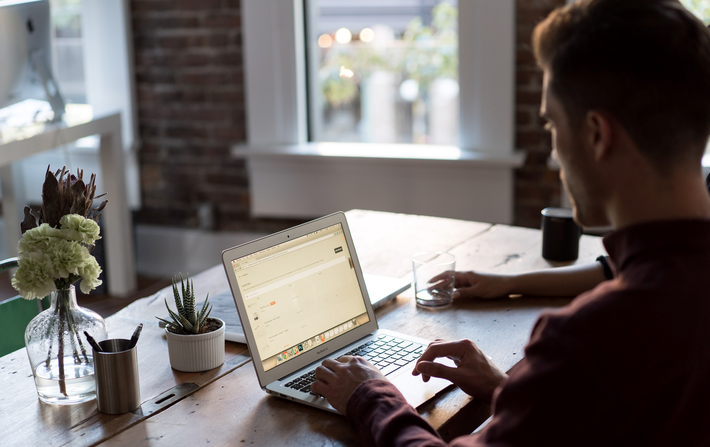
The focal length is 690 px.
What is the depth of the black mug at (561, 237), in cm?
179.5
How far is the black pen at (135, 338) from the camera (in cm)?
107.7
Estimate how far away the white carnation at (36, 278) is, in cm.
105.8
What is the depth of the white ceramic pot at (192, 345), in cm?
122.0
